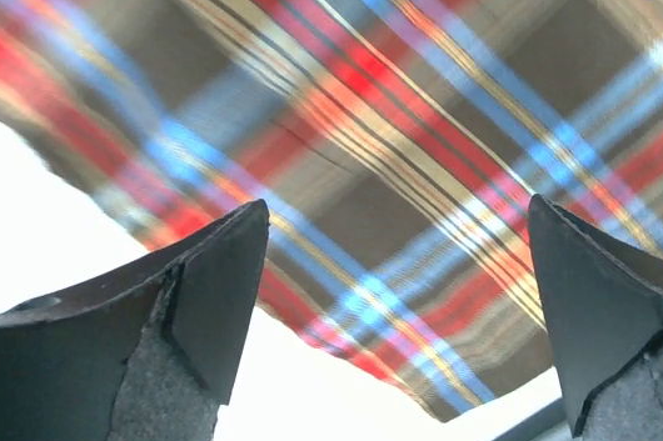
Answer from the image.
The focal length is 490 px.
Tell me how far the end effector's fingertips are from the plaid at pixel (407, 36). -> Approximately 8.1 cm
